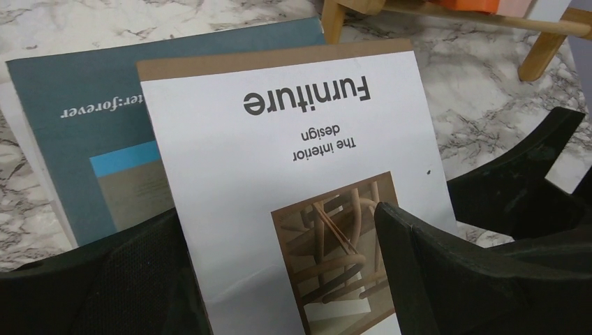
Does the end effector have to travel left to line up with the teal book seen at [79, 90]? Format: JSON

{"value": true}

remaining TCP advance to the teal book seen at [79, 90], in cm? Format: JSON

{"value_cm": 4.9}

How much do the fingers need to go left or right to get in line with the white book seen at [294, 129], in cm? Format: JSON Count right as positive.

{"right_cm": 0.6}

How far ahead along the tool axis is the white book seen at [294, 129] from the TCP, in cm? Format: JSON

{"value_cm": 2.7}

